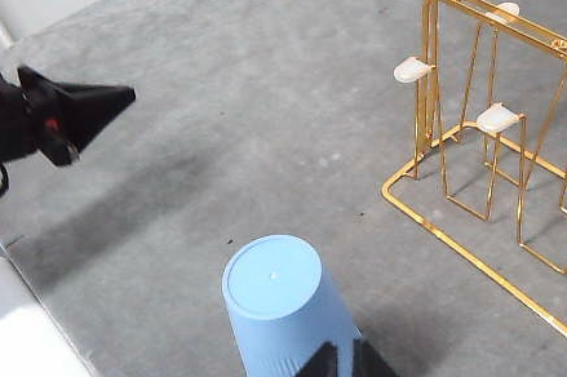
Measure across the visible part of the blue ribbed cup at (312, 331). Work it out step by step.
Real size ≈ 7.0 cm
Edge pixels: (241, 353), (352, 320)
Size in the image = √((352 − 241)² + (353 − 320)²) = 116 px
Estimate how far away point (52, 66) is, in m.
0.732
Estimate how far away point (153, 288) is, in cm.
50.5
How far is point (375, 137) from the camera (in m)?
0.588
